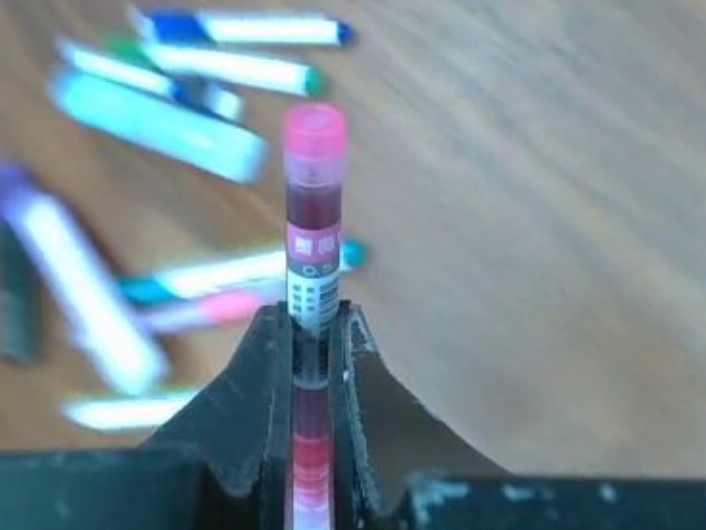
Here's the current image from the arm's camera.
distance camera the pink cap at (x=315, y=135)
0.111 m
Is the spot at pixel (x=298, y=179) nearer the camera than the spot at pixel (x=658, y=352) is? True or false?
true
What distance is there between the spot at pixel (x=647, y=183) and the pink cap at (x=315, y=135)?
0.208 m
